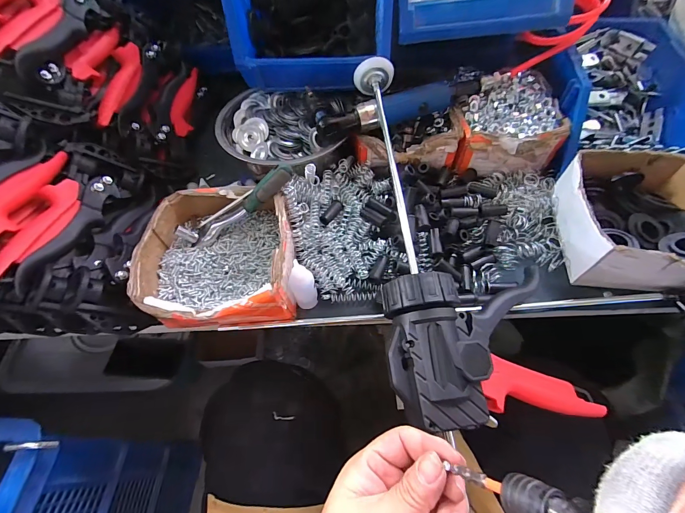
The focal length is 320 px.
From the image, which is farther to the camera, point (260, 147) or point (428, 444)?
point (260, 147)

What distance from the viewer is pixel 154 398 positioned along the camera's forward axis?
67.3cm

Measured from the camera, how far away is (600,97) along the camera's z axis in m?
0.45

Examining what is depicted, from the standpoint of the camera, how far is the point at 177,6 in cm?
57.6

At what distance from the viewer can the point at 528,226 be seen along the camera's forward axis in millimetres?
397

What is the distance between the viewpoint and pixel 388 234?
1.273 feet

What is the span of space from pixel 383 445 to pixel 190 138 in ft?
1.67

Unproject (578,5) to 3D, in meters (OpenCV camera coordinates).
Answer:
(0.313, -0.332, 0.422)

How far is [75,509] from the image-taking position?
1.499 ft

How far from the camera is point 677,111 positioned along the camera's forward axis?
0.40 metres

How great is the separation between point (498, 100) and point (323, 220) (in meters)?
0.29

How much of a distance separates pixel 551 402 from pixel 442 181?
0.884 feet

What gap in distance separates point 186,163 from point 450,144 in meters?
0.38

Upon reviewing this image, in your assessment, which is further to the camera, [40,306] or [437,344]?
[40,306]

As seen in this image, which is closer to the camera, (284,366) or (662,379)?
(284,366)

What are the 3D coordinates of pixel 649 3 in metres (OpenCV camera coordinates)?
(0.532, -0.439, 0.554)

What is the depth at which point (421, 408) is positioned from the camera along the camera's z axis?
0.799 ft

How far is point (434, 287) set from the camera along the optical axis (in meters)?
0.27

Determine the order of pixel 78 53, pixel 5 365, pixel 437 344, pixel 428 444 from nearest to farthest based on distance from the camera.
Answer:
1. pixel 428 444
2. pixel 437 344
3. pixel 78 53
4. pixel 5 365

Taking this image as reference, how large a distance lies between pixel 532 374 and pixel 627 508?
220 mm

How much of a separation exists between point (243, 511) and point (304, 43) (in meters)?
0.58

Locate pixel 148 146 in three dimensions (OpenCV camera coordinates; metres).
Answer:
(-0.260, -0.147, 0.427)

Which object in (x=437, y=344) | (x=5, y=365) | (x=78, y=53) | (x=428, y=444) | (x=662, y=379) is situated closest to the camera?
(x=428, y=444)
